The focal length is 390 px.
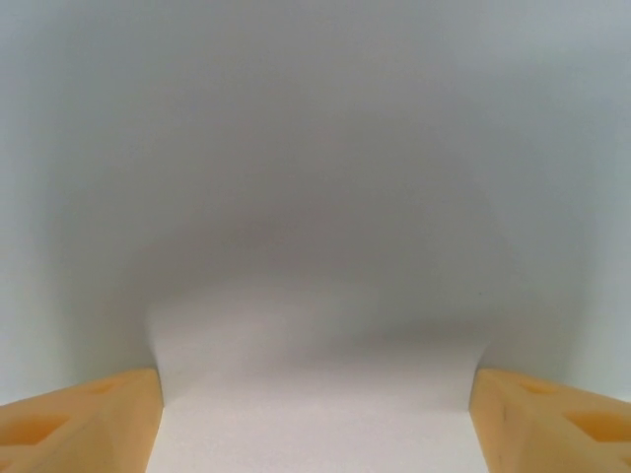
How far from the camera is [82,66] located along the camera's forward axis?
70 mm

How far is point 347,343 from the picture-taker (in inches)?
3.44

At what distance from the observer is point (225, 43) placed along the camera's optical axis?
0.07 meters

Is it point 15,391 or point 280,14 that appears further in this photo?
point 15,391

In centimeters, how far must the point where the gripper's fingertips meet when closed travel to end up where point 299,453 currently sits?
1.9

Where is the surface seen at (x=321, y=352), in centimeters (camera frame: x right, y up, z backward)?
(0.1, -2.5, -8.8)

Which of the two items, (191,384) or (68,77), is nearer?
(68,77)

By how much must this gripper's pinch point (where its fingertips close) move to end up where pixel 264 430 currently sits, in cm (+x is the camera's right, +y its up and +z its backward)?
(-1.3, -1.1, -0.2)

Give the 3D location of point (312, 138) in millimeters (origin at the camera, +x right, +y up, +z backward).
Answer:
(-1, 19, -74)

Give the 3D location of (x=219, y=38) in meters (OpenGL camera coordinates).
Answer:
(-0.017, 0.036, -0.069)

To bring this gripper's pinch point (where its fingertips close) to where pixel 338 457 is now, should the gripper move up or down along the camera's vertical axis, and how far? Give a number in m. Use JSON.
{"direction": "down", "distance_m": 0.020}

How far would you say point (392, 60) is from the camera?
6.9cm

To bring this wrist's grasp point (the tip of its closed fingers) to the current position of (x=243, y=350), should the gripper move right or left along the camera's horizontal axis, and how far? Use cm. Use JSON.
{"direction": "left", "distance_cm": 1.7}

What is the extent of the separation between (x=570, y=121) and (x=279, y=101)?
55 millimetres

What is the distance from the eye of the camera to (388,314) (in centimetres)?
8.5

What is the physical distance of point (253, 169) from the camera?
0.08m

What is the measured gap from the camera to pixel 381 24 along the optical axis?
0.222 ft

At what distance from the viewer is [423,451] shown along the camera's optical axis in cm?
9.7

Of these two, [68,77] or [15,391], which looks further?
[15,391]

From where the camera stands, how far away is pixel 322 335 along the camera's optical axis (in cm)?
8.7

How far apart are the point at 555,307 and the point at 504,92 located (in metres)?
0.05

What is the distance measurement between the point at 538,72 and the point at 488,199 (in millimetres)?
24

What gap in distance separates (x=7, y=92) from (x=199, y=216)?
0.04 m

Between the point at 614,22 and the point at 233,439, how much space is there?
0.12 m

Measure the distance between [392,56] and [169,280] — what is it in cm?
6.3
